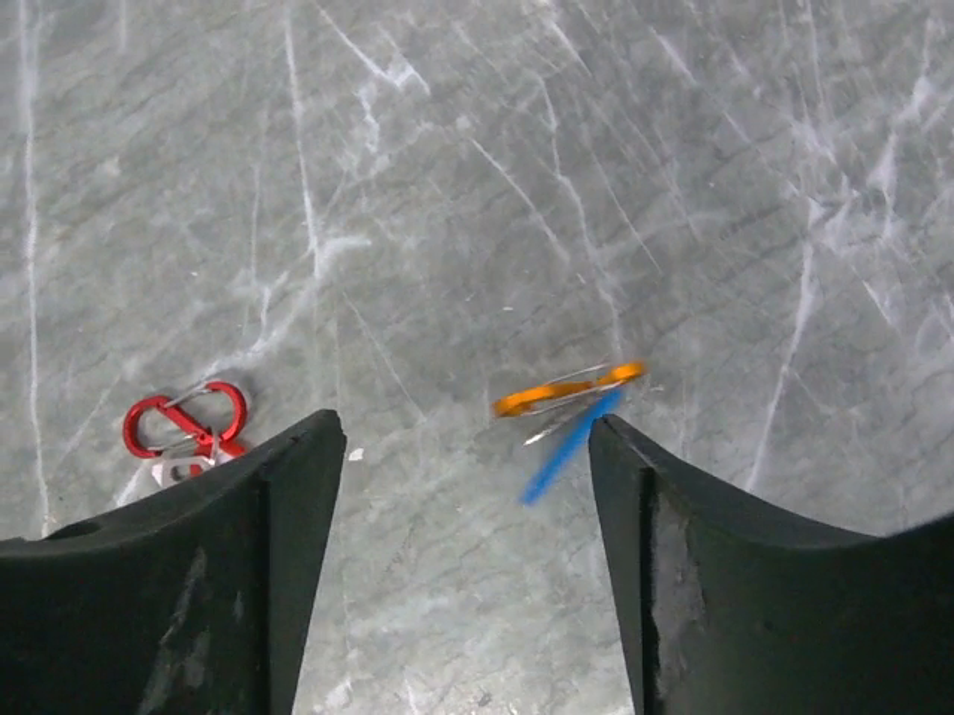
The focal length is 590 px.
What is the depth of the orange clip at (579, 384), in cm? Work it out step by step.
Actual size ~ 5.3 cm
Opposite edges: (495, 411), (643, 365)
Size in pixels = sqrt((643 - 495)**2 + (411 - 365)**2) = 155 px
Depth = focal length * actual size / size in pixels = 590 * 5.3 / 155 = 20.2 cm
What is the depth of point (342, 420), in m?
0.212
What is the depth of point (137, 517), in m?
0.080
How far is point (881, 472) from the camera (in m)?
0.191
